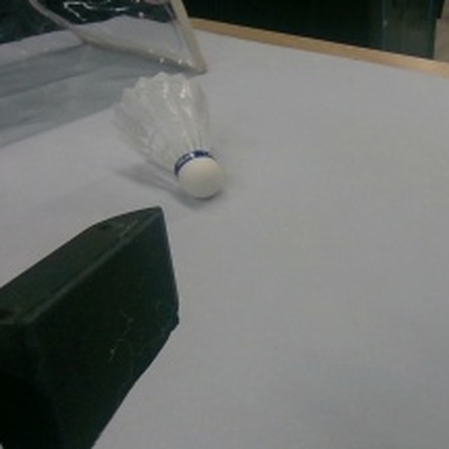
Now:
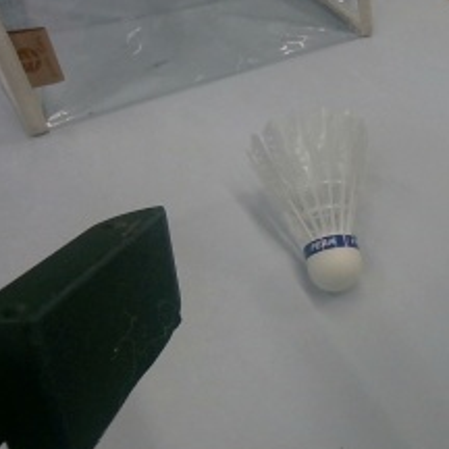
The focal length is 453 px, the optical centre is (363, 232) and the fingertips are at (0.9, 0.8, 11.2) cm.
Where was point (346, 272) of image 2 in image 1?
[207, 176]
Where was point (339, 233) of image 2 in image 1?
[195, 150]
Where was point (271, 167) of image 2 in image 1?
[134, 121]
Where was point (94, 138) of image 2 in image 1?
out of view
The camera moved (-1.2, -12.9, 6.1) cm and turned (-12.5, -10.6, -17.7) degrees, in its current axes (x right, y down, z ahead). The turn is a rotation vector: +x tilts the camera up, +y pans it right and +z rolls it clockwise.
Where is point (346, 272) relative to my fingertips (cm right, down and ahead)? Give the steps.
In image 1: (207, 176)
Lens distortion: small
With the camera's turn undone = (207, 176) rotated by (12.5, 10.6, 17.7) degrees = (328, 43)
Parallax in y = 43 - 272 = -229 px
Pixels from centre = 43 - 232 = -189 px
Depth = (focal length * move down - pixels from centre * move ahead) / parallax = (453 * (-12.9) - (-189) * 6.1) / (-229) = (-5843.7 - (-1152.9)) / (-229) = -4690.8 / (-229) = 20.5 cm
Right of the camera = (x - centre x) * depth / focal length = (346 - 363) * 20.5 / 453 = -0.8 cm
Down from the camera = (y - centre y) * depth / focal length = (272 - 232) * 20.5 / 453 = 1.8 cm
Offset = (right, down, depth) - fingertips = (-0.8, 1.8, 20.5) - (0.9, 0.8, 11.2) = (-1.7, 1.0, 9.3) cm
If I closed now, would that point be between the fingertips? no
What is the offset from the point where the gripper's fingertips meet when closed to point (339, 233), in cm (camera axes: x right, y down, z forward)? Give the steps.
In image 1: (195, 150)
Lens distortion: small
With the camera's turn undone = (195, 150) rotated by (12.5, 10.6, 17.7) degrees = (324, 12)
Parallax in y = 12 - 233 = -221 px
Pixels from centre = 12 - 232 = -220 px
Depth = (focal length * move down - pixels from centre * move ahead) / parallax = (453 * (-12.9) - (-220) * 6.1) / (-221) = (-5843.7 - (-1342)) / (-221) = -4501.7 / (-221) = 20.4 cm
Right of the camera = (x - centre x) * depth / focal length = (339 - 363) * 20.4 / 453 = -1.1 cm
Down from the camera = (y - centre y) * depth / focal length = (233 - 232) * 20.4 / 453 = 0.0 cm
Offset = (right, down, depth) - fingertips = (-1.1, 0.0, 20.4) - (0.9, 0.8, 11.2) = (-2.0, -0.8, 9.2) cm
If I closed now, would that point be between the fingertips? no
